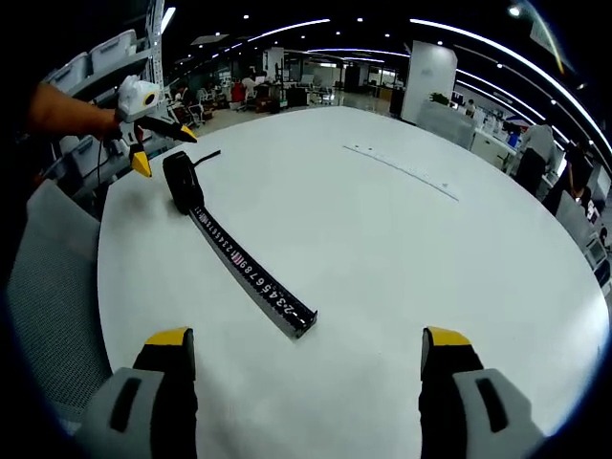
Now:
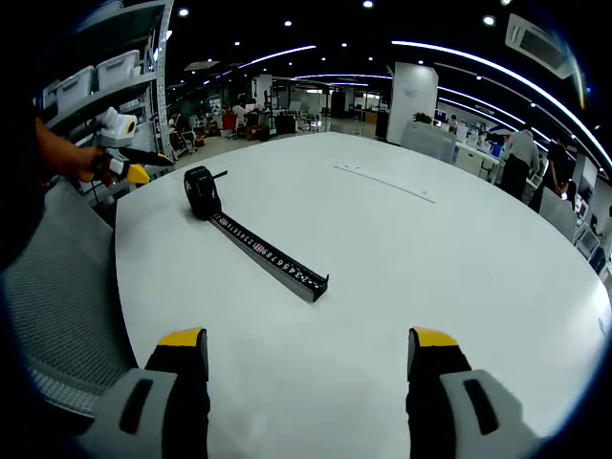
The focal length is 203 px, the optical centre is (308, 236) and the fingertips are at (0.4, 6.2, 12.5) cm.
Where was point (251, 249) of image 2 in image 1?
[229, 259]
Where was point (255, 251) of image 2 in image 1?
[233, 262]
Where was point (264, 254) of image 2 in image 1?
[242, 268]
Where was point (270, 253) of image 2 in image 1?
[249, 268]
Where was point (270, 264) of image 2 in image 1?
[247, 282]
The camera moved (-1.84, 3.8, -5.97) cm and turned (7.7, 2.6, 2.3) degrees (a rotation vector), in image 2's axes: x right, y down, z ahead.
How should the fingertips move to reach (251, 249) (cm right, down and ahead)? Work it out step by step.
Match in image 1: (229, 259)
Lens distortion: small
With the camera's turn undone = (229, 259) rotated by (-7.7, -2.6, -2.3) degrees = (218, 291)
Disparity in y = 291 − 249 = 42 px
Pixels from centre = 291 − 236 = 55 px
Depth = (focal length × move down − pixels from centre × move ahead) ÷ disparity = (203 × 3.8 − 55 × (-5.97)) ÷ 42 = (771.4 − (-328.35)) ÷ 42 = 1099.75 ÷ 42 = 26.2 cm
Right of the camera ≈ -7.6 cm
Down from the camera ≈ 1.6 cm
Offset = (right, down, depth) − fingertips = (-7.6, 1.6, 26.2) − (0.4, 6.2, 12.5) = (-8.0, -4.6, 13.7) cm
Between the fingers? no
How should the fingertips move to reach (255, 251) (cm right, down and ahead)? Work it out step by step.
Match in image 1: (233, 262)
Lens distortion: small
With the camera's turn undone = (233, 262) rotated by (-7.7, -2.6, -2.3) degrees = (222, 295)
Disparity in y = 295 − 251 = 44 px
Pixels from centre = 295 − 236 = 59 px
Depth = (focal length × move down − pixels from centre × move ahead) ÷ disparity = (203 × 3.8 − 59 × (-5.97)) ÷ 44 = (771.4 − (-352.23)) ÷ 44 = 1123.63 ÷ 44 = 25.5 cm
Right of the camera ≈ -6.9 cm
Down from the camera ≈ 1.8 cm
Offset = (right, down, depth) − fingertips = (-6.9, 1.8, 25.5) − (0.4, 6.2, 12.5) = (-7.3, -4.4, 13.0) cm
Between the fingers? no
